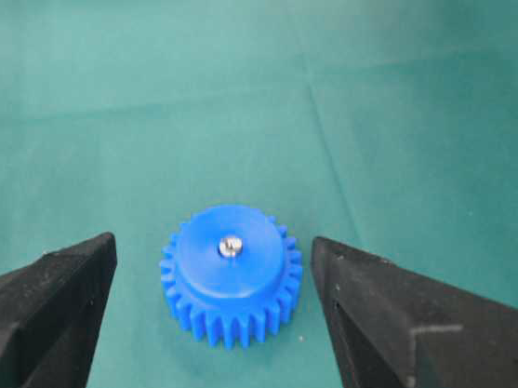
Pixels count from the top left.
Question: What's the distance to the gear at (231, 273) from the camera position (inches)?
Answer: I'd say 12.4in.

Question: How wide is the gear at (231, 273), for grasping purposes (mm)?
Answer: Probably around 77mm.

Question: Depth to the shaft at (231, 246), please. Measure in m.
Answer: Its depth is about 0.321m.

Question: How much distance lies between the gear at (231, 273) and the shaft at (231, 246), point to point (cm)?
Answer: Close to 1.5cm.

